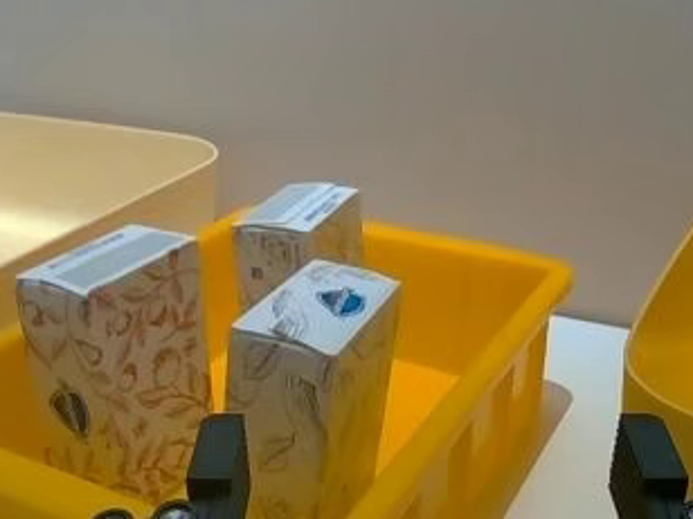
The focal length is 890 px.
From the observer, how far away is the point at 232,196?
596 mm

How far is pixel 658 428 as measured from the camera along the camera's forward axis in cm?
16.1

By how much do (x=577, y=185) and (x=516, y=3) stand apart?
0.105m

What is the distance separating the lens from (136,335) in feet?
1.049

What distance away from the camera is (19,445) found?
347 mm

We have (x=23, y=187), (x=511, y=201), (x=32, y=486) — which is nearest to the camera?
(x=32, y=486)

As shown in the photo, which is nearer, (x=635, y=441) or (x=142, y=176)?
(x=635, y=441)

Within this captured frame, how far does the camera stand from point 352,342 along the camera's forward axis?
0.271m

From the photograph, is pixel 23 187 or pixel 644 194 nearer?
pixel 644 194

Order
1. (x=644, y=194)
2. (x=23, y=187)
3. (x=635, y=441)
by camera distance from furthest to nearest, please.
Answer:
(x=23, y=187) → (x=644, y=194) → (x=635, y=441)

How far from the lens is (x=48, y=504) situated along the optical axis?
0.249m

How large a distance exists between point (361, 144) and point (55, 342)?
0.274 m

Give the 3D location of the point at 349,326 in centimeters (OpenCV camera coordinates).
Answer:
(0.1, 2.1, 27.6)

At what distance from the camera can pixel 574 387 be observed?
0.442 metres

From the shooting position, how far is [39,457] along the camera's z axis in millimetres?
357

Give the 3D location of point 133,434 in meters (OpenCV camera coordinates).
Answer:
(-0.077, 0.064, 0.325)

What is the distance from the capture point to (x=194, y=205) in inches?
20.65

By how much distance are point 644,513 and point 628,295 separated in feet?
1.212

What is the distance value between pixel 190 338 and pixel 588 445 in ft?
0.606

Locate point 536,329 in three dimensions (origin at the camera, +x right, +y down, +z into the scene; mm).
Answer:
(76, 28, 352)

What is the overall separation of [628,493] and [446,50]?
1.225ft

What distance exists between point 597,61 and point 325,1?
160mm

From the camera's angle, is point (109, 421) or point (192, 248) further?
point (192, 248)
